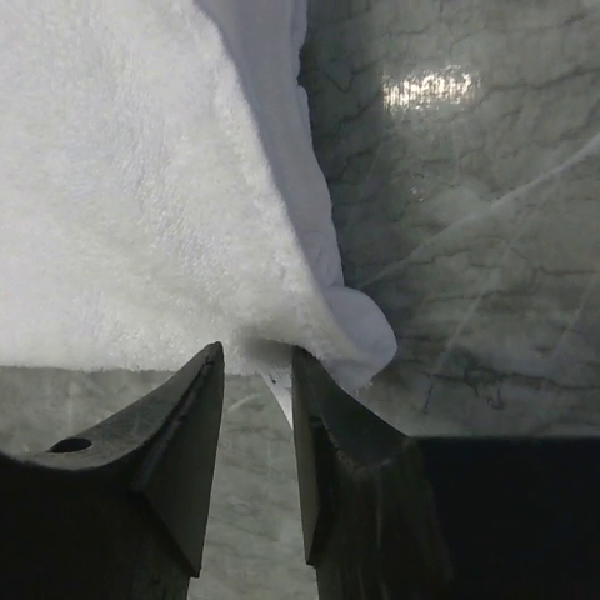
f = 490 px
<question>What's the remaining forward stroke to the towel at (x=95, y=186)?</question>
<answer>Approximately 0.052 m.</answer>
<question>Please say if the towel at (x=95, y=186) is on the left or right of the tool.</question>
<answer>Easy: left.</answer>
